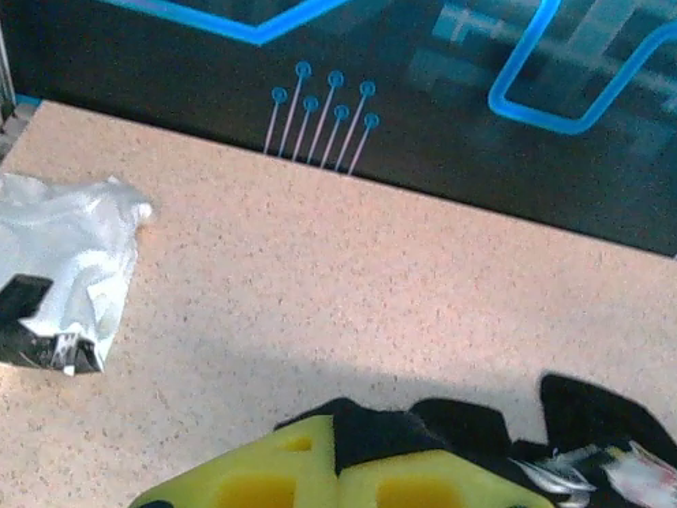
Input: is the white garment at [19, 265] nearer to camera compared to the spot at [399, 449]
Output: no
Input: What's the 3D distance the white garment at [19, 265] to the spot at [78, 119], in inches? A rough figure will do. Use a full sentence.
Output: In the real scene, the white garment at [19, 265] and the spot at [78, 119] are separated by 10in, point to point.
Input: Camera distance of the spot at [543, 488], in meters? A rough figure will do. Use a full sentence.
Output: From where the picture was taken, the spot at [543, 488] is about 0.35m away.
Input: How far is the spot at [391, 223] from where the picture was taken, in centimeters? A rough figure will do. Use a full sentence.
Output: The z-distance from the camera to the spot at [391, 223] is 65cm.
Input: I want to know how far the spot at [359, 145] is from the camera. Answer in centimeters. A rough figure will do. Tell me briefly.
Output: The depth of the spot at [359, 145] is 65cm.
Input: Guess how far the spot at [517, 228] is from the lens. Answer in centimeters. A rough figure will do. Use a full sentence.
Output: The distance from the camera to the spot at [517, 228] is 71cm.
